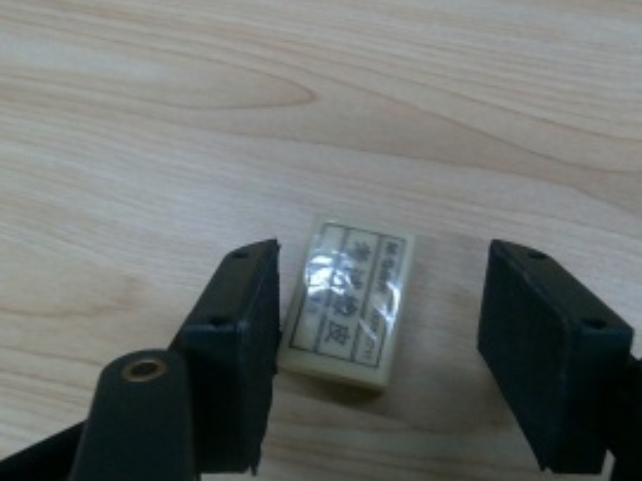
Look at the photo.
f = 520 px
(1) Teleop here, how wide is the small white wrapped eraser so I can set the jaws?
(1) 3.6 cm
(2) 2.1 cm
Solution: 2
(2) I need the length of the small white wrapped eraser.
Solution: 3.1 cm
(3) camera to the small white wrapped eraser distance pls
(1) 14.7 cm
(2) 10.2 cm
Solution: 2
